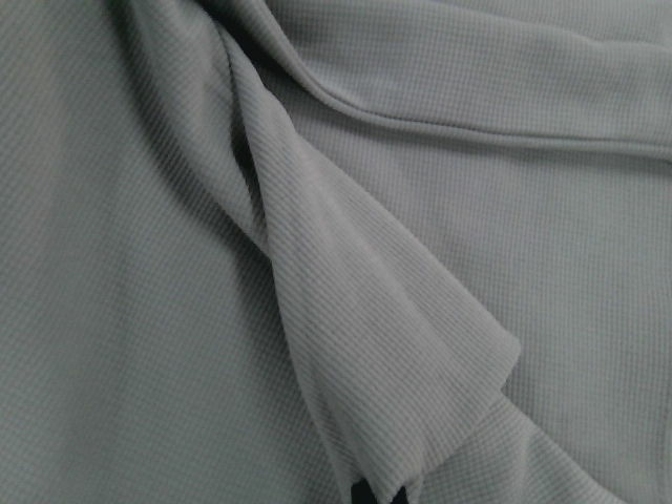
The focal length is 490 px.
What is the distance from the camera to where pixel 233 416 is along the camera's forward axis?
16.1 centimetres

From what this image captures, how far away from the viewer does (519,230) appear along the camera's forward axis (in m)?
0.193

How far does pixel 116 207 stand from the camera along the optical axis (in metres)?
0.161

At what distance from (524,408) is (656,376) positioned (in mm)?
53

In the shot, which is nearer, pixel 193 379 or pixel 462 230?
pixel 193 379

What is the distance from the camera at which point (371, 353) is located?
0.454 ft

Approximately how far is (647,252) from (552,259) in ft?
0.130

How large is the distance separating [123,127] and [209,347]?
3.12 inches

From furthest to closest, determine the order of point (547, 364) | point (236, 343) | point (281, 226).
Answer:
point (547, 364) > point (236, 343) > point (281, 226)

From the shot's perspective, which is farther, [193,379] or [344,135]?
[344,135]

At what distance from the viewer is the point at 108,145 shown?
161 mm

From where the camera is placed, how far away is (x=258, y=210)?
0.151 meters

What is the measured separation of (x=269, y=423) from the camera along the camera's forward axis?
0.533 feet

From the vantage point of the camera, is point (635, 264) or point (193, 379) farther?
point (635, 264)

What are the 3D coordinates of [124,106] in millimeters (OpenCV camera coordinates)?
(-72, -49, 163)

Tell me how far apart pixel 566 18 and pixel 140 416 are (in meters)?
0.232

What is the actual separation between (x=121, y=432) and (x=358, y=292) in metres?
0.091

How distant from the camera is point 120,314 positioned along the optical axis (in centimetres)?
16.0

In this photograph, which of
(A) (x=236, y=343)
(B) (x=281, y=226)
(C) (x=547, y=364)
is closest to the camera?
(B) (x=281, y=226)

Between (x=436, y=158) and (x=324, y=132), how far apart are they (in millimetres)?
46

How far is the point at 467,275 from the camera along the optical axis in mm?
188

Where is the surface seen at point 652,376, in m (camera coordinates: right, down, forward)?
(0.120, 0.048, 0.184)

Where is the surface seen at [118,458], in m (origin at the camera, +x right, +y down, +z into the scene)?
(-0.071, 0.068, 0.157)
